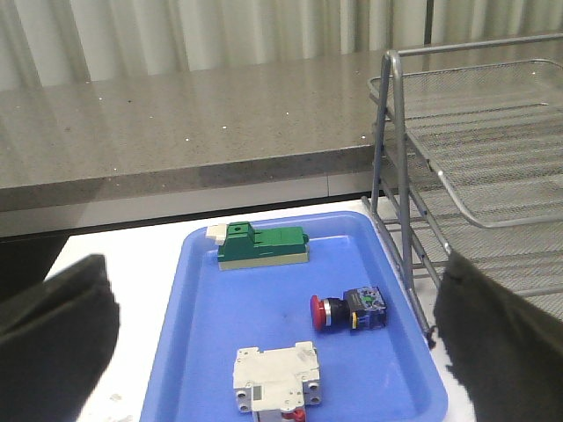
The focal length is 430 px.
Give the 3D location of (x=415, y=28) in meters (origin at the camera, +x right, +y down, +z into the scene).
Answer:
(0.375, -0.459, 1.222)

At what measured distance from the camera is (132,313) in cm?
52.1

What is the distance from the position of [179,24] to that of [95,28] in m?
0.208

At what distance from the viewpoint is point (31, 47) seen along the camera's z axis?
111.7 centimetres

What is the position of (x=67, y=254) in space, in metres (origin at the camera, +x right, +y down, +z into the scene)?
(-0.317, 0.093, 0.641)

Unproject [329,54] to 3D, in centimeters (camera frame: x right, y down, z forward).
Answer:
(13.6, -39.5, 124.3)

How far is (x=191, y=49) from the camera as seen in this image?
116.3cm

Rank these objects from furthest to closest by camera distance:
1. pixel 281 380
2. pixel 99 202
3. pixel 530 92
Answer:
pixel 99 202, pixel 530 92, pixel 281 380

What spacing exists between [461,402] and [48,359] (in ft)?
1.309

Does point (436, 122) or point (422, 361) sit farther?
point (436, 122)

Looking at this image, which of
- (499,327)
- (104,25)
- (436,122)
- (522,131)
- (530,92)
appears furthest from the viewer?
(104,25)

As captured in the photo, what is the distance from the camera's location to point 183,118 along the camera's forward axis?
0.851 meters

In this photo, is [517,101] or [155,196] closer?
[517,101]

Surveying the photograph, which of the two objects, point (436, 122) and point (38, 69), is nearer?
point (436, 122)

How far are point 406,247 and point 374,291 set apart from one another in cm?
6.1

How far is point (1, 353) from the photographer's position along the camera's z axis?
0.064m

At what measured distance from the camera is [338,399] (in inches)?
15.64

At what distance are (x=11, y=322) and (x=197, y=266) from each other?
0.517m

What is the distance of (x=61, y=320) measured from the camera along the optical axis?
77 mm

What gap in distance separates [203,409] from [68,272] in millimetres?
371

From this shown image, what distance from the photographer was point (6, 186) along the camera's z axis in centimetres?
64.5

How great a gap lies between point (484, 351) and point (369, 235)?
1.614ft

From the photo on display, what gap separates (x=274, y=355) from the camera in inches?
15.86
